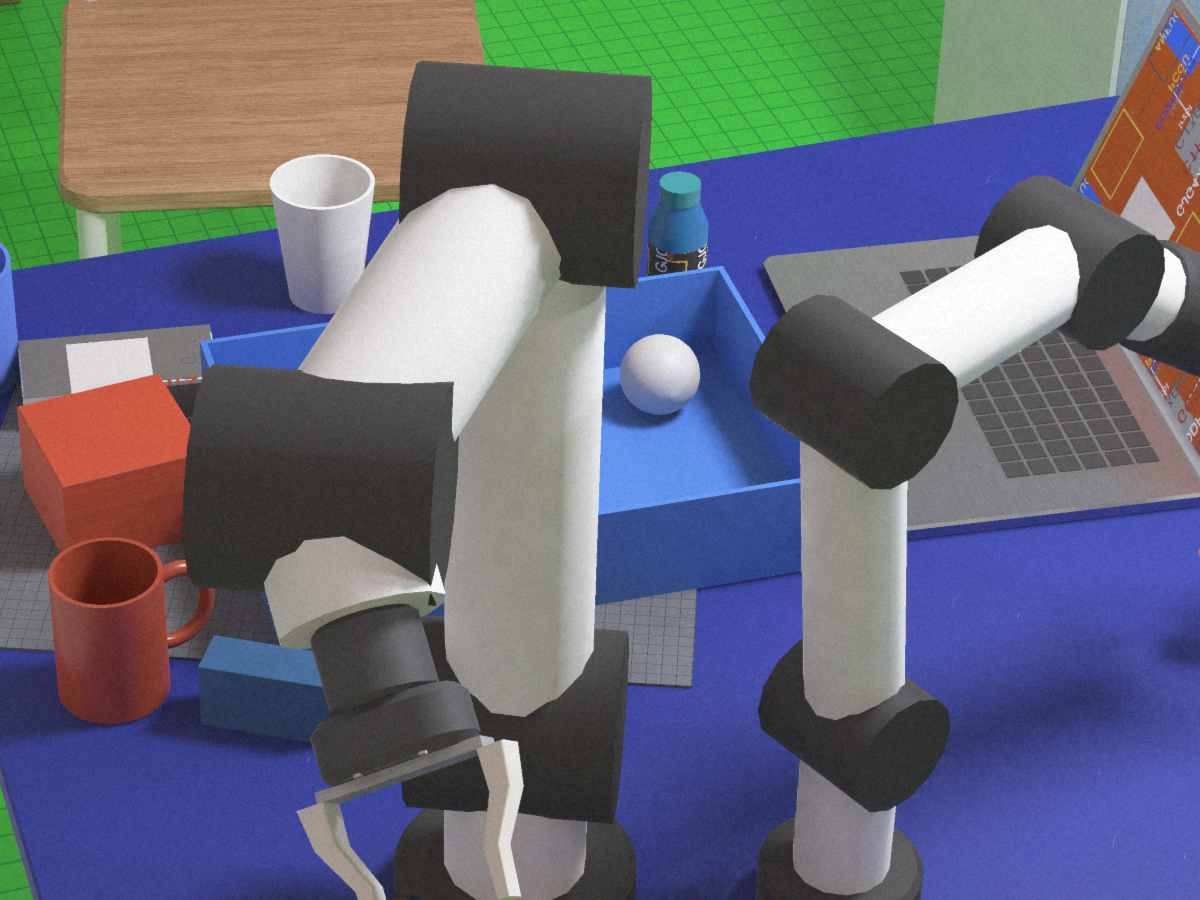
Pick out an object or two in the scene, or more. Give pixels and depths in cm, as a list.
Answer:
- block (261, 689): 207.6 cm
- box (107, 463): 220.4 cm

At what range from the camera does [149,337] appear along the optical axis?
2394mm

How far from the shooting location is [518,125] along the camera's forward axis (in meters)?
1.66

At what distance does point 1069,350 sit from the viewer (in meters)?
2.44

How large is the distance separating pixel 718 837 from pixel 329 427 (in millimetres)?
553

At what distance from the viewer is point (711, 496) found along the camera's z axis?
218.1cm

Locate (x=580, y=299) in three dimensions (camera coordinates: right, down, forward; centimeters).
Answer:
(-1.0, -7.7, 171.5)

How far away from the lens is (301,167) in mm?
2471

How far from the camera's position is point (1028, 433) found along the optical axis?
7.733 feet

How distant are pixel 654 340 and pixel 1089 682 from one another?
40.7 centimetres

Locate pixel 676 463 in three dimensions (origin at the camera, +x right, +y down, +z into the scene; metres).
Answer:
(0.053, 0.009, 2.331)

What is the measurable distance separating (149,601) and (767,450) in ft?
1.63

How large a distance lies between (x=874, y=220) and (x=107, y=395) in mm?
658

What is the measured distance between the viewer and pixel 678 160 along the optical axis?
4.23 meters

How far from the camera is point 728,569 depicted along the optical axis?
7.289ft

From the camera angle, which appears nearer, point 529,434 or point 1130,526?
point 529,434

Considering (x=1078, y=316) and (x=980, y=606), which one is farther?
(x=980, y=606)

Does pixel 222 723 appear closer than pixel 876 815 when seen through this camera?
No
